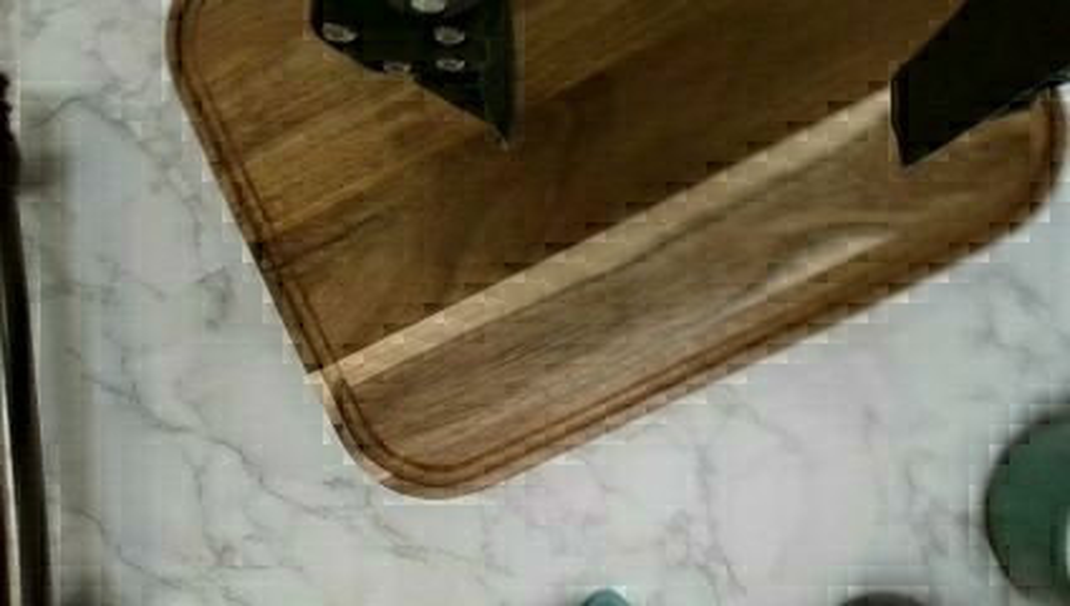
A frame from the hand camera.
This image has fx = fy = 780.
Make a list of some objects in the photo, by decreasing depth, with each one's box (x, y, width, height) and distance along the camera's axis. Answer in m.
wooden cutting board: [169, 0, 893, 497], 0.383 m
teal object: [987, 414, 83, 189], 0.354 m

